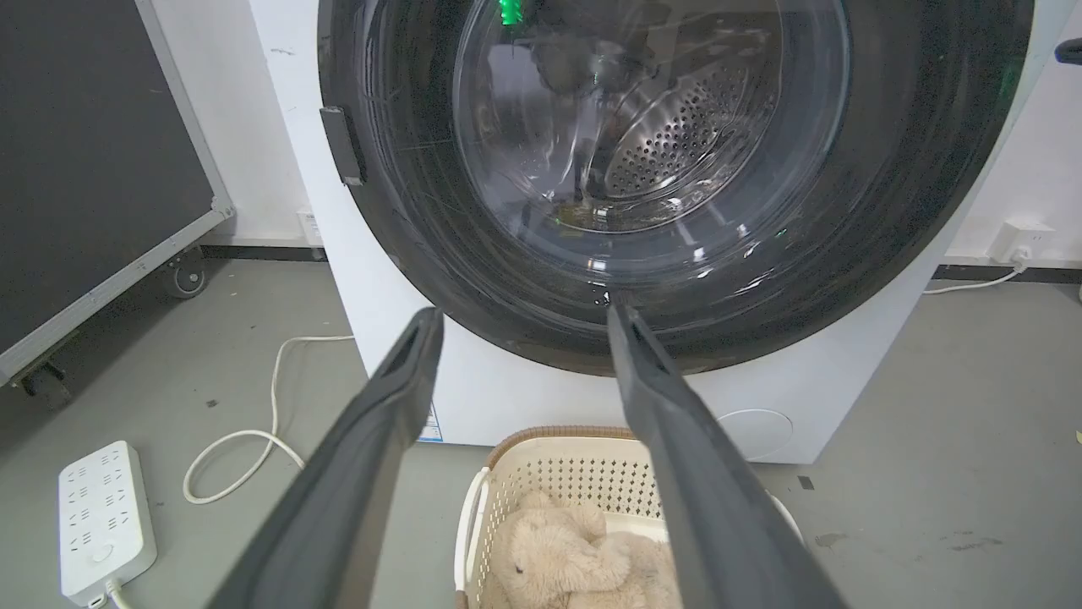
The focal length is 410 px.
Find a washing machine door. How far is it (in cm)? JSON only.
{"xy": [888, 211], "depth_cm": 31.1}
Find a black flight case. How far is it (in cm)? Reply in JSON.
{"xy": [84, 168], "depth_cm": 68.7}
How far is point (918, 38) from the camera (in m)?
0.256
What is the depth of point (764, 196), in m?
0.375
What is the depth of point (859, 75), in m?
0.289
